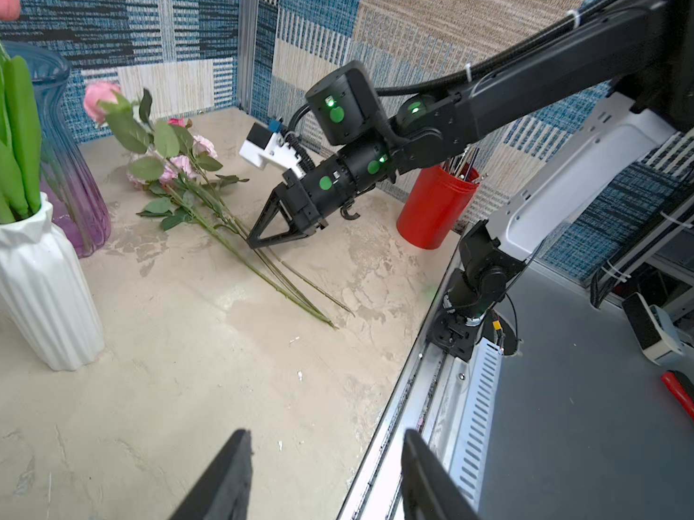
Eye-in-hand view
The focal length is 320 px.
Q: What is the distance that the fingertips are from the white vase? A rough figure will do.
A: The white vase is 11 inches away.
